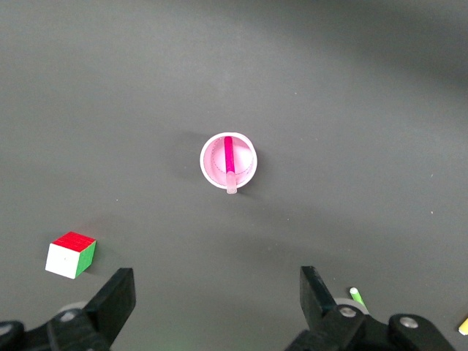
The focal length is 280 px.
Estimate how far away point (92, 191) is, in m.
0.575
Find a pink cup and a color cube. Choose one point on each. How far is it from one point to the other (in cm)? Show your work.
Pink cup: at (212, 156), depth ≈ 53.0 cm
Color cube: at (70, 254), depth ≈ 54.1 cm
Offset across the image ≈ 33.2 cm
Depth offset = 54.1 − 53.0 = 1.1 cm
Total distance = √(offset across the image² + depth offset²) = √(33.2² + 1.1²) = 33.2 cm
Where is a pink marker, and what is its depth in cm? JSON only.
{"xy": [231, 184], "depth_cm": 45.6}
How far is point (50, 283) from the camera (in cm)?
62.4
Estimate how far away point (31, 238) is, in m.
0.606
